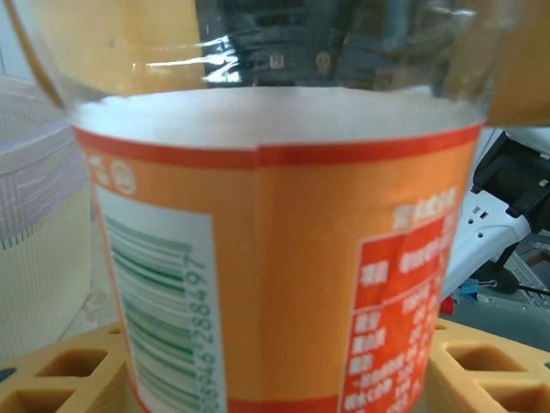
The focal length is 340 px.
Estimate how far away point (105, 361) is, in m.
0.065
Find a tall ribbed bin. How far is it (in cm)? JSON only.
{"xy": [45, 194], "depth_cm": 31.4}
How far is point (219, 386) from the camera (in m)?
0.052
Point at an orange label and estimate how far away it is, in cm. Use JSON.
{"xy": [318, 243], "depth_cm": 4.6}
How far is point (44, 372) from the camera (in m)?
0.061
